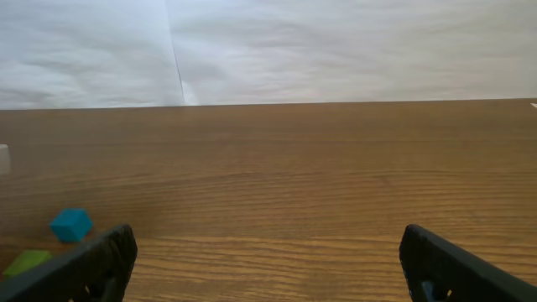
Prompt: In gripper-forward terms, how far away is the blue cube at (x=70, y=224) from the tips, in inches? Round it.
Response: Around 6 in to go.

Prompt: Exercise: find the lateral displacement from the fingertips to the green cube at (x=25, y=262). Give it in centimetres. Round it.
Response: Around 23 cm to the left.

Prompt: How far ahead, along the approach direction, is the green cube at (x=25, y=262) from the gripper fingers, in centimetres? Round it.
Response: 10 cm from the fingertips.

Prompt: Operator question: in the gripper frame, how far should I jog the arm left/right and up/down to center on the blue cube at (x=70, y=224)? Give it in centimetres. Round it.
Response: The gripper should go 23 cm to the left and 14 cm down.

